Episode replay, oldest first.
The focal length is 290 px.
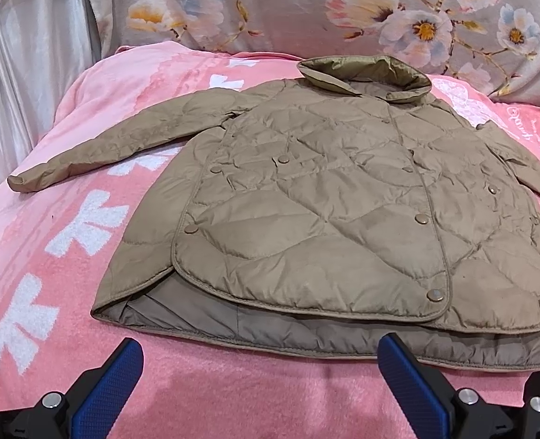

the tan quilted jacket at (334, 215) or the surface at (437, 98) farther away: The surface at (437, 98).
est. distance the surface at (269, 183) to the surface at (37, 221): 32.0 centimetres.
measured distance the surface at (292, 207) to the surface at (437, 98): 47.7 centimetres.
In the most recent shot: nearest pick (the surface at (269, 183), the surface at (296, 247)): The surface at (296, 247).
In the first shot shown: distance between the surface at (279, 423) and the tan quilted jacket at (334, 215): 17.1 centimetres.
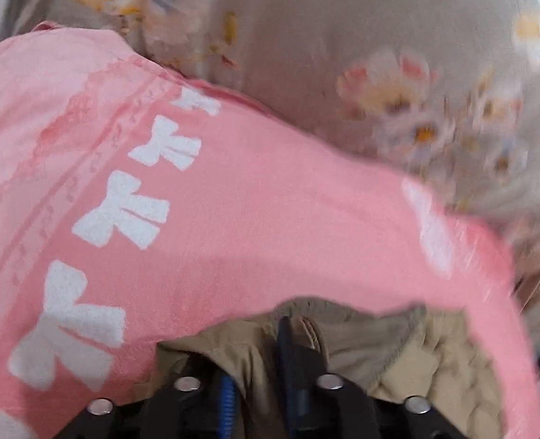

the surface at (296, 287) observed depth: 33.8 centimetres.
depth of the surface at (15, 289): 17.8 centimetres.
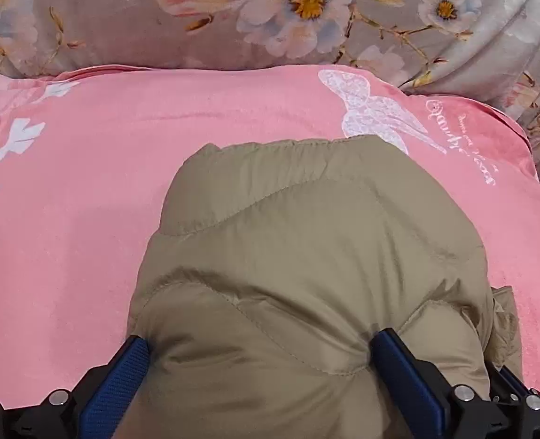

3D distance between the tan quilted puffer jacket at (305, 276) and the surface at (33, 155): 42.6 centimetres.
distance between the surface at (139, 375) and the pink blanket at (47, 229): 22.6 centimetres.
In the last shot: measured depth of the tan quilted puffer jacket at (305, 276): 10.3 centimetres.
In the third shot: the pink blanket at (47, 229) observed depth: 22.8 centimetres.
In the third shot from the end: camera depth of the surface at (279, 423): 15.2 centimetres.
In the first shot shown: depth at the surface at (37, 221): 30.5 centimetres.
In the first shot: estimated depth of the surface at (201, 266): 20.8 centimetres.
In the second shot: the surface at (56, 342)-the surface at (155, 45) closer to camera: The surface at (56, 342).
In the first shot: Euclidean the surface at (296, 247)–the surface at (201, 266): 7.2 centimetres.
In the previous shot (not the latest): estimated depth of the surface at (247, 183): 42.6 centimetres.
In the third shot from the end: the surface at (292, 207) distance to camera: 25.6 centimetres.
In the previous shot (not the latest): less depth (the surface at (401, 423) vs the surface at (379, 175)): The surface at (401, 423).
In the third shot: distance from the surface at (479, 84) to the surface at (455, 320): 70.7 centimetres.
